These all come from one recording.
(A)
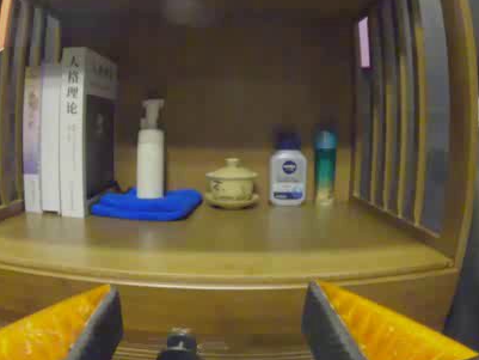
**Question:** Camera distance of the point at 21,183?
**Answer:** 51.0 centimetres

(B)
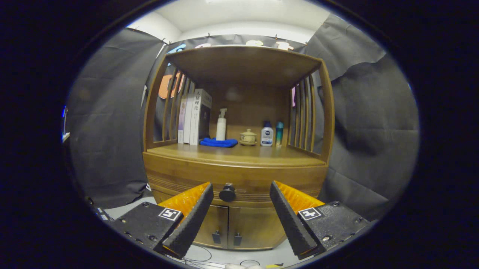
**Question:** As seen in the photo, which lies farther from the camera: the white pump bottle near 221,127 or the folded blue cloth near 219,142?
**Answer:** The white pump bottle

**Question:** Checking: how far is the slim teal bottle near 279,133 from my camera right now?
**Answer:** 60.8 centimetres

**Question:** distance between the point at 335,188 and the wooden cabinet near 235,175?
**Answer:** 84.3 centimetres

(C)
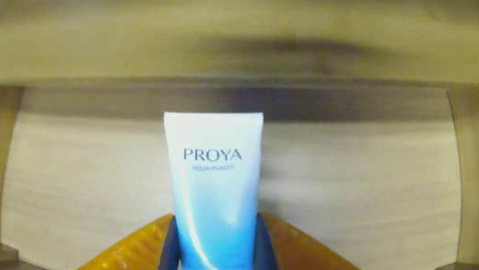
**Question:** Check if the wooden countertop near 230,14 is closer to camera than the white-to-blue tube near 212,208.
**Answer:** No

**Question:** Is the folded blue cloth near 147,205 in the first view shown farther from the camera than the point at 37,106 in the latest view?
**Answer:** Yes

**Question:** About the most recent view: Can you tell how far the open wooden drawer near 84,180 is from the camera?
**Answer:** 25.6 centimetres

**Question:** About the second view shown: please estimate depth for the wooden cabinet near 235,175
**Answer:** 27.1 centimetres

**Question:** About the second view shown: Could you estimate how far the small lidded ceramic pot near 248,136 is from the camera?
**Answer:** 55.3 centimetres

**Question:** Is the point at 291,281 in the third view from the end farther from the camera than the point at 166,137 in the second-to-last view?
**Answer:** No

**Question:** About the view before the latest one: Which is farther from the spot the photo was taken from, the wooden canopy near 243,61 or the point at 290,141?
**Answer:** The point at 290,141

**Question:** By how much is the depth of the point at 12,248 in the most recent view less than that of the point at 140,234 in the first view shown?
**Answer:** 22.6 centimetres

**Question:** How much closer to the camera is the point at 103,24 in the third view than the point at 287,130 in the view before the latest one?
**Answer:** 45.5 centimetres

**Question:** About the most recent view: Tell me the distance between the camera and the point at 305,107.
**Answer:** 26.3 centimetres

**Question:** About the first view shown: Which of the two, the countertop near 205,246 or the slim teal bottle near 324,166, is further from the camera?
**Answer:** The slim teal bottle

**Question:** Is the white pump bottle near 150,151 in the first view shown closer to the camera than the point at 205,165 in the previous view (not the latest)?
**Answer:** No

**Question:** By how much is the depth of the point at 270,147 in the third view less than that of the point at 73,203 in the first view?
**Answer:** 26.0 centimetres

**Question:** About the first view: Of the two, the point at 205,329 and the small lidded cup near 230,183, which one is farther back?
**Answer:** The small lidded cup near 230,183

